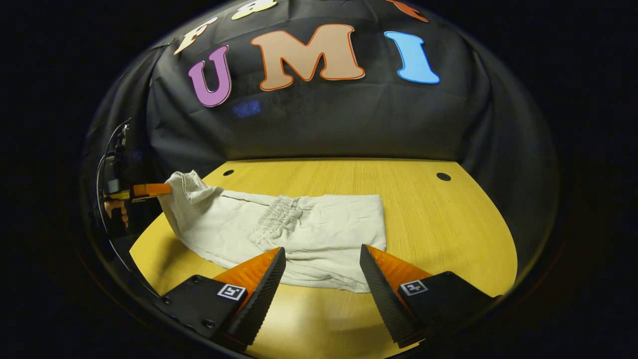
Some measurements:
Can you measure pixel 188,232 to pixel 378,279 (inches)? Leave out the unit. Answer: 19.1
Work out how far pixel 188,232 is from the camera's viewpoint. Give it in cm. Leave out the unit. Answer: 32.2
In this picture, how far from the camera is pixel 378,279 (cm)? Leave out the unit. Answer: 8.8
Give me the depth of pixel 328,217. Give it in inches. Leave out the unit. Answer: 12.9
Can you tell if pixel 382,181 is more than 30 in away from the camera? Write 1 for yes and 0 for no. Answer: 0
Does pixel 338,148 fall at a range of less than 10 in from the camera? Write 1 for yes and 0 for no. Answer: 0
